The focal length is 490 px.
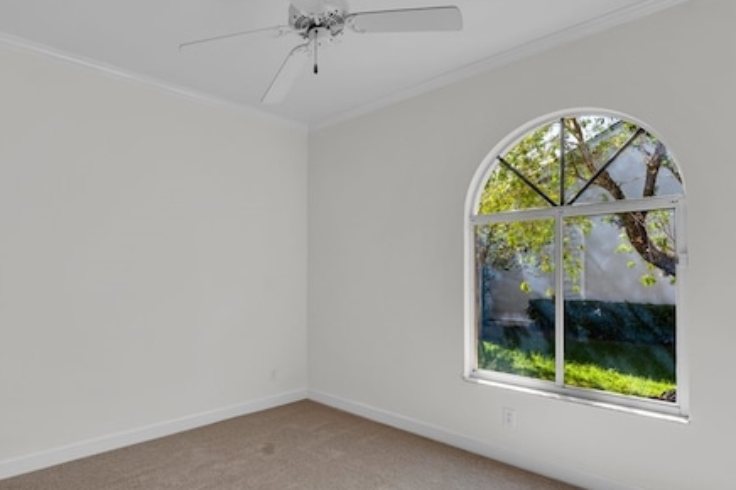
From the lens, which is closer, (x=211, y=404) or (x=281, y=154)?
(x=211, y=404)

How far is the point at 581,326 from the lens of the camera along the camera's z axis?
10.7 feet

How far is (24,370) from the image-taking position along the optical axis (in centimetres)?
279

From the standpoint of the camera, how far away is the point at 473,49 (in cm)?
334

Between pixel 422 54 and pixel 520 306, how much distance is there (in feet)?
6.07

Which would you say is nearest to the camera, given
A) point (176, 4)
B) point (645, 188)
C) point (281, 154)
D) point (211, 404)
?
point (176, 4)

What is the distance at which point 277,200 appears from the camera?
450cm

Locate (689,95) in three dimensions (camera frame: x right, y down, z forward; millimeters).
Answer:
(1652, -777, 2802)

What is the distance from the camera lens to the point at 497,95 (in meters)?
3.52

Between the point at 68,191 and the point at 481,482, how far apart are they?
324 centimetres

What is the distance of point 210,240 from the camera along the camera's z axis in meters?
3.90

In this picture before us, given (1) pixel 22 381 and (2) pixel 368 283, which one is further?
(2) pixel 368 283

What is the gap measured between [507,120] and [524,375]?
1.74 metres

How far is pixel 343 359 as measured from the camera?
4.41 metres

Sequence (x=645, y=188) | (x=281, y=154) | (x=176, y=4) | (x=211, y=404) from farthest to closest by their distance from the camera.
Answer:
(x=281, y=154), (x=211, y=404), (x=645, y=188), (x=176, y=4)

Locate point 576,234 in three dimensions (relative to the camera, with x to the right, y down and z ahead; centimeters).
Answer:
(130, -6, 330)

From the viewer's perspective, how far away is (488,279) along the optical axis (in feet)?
12.1

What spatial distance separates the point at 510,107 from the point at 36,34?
307cm

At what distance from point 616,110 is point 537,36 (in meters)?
0.66

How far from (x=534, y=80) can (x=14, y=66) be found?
331cm

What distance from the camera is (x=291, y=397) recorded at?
452 centimetres

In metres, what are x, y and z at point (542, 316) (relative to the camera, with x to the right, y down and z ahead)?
(1.15, 0.49, 3.44)

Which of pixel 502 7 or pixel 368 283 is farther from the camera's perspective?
pixel 368 283
